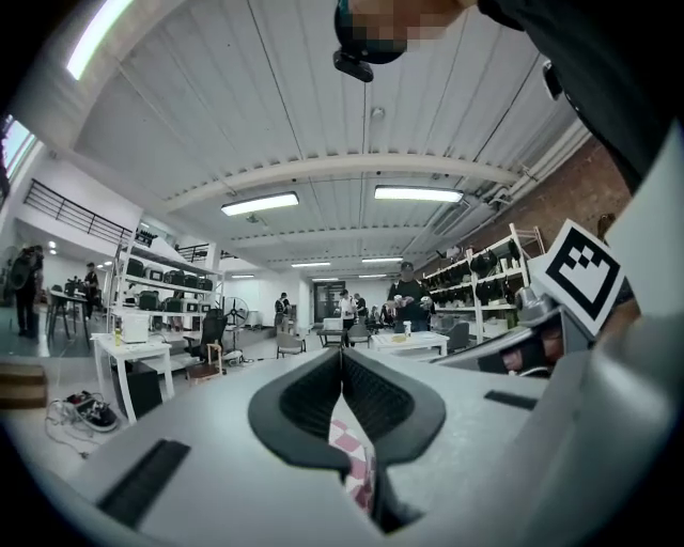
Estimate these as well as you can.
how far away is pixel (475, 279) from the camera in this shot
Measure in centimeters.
222.4 centimeters

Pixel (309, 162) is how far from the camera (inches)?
65.2 inches

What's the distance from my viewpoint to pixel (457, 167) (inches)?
59.7 inches

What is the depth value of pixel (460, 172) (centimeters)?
157.9 centimeters

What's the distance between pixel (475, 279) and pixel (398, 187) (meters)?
1.957 meters

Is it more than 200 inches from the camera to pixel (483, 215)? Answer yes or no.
no

